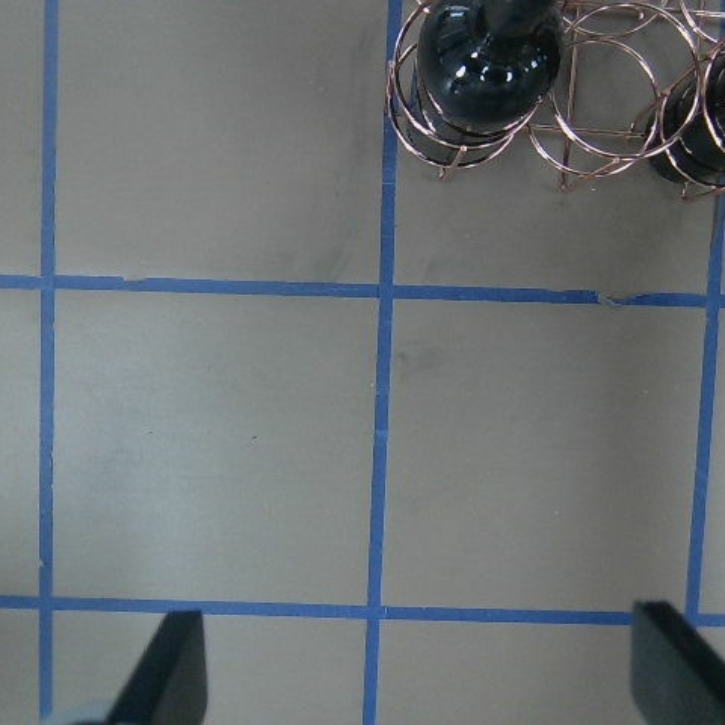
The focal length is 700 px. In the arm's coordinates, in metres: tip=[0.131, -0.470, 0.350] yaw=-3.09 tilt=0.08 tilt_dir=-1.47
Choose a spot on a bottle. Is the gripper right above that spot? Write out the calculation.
Bottle: at (490, 53)
Going straight down, the gripper lands at: (382, 434)
Error right in the picture ≈ 0.048 m
Error up in the picture ≈ 0.194 m
Picture right, in the arm's axes = (cos(yaw), sin(yaw)) = (cos(-3.09), sin(-3.09)) = (-0.999, -0.052)
Picture up, in the arm's axes = (-sin(yaw), cos(yaw)) = (0.052, -0.999)
Move = error right × picture right + error up × picture up = 0.048 × (-0.999, -0.052) + 0.194 × (0.052, -0.999) = (-0.038, -0.196) m
Target = tip + move = (0.131, -0.470) + (-0.038, -0.196) = (0.093, -0.666) m
Distance to move = √((-0.038)² + (-0.196)²) = 0.200 m
Lined up (within 0.02 m)? 0.200 ≥ 0.02, so no
